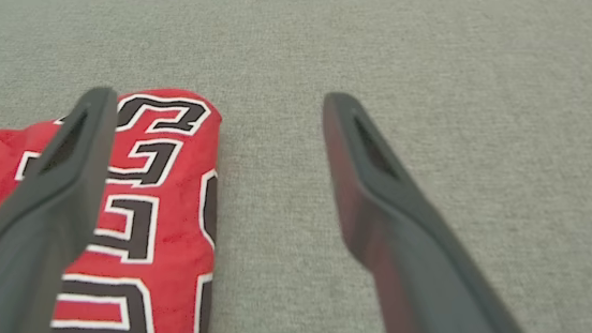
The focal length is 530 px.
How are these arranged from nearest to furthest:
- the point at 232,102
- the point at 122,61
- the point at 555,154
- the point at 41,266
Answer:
1. the point at 41,266
2. the point at 555,154
3. the point at 232,102
4. the point at 122,61

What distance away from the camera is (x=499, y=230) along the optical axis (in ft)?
0.774

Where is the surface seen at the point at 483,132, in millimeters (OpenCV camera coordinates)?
(91, -18, 273)

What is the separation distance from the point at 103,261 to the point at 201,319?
0.040 meters

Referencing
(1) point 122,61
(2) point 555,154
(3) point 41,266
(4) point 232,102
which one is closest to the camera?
(3) point 41,266

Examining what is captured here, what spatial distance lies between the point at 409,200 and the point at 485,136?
0.202 meters

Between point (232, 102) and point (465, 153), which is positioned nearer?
point (465, 153)

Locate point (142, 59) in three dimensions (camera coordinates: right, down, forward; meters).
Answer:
(-0.100, -0.070, 0.329)

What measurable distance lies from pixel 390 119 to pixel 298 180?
2.49 inches

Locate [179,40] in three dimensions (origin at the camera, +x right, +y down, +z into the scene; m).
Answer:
(-0.079, -0.086, 0.343)

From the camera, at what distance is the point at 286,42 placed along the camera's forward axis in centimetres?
33.4

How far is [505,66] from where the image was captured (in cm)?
30.8

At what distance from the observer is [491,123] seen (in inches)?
10.87

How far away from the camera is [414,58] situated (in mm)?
316

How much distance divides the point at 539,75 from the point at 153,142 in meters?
0.214

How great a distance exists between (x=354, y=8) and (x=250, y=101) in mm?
127

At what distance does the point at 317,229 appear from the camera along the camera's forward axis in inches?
9.26

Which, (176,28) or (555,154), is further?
(176,28)

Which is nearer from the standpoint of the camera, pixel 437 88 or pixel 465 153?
pixel 465 153

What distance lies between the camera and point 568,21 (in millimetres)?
339

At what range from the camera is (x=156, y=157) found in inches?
8.60

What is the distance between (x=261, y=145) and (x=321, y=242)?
6.3cm

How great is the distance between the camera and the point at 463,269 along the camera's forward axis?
75 mm
